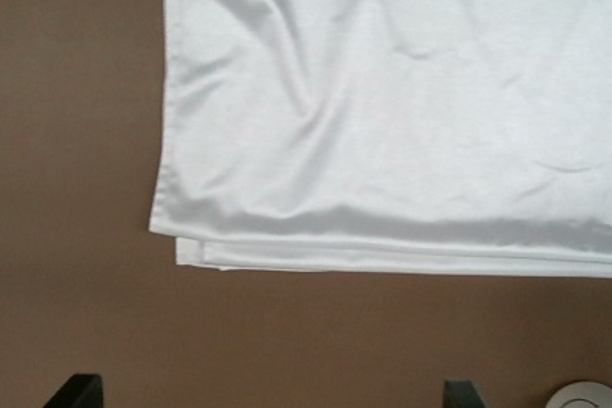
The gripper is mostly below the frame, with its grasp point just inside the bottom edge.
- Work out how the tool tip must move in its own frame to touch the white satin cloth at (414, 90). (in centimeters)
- right by 11.1 cm / up by 12.1 cm / forward by 41.4 cm
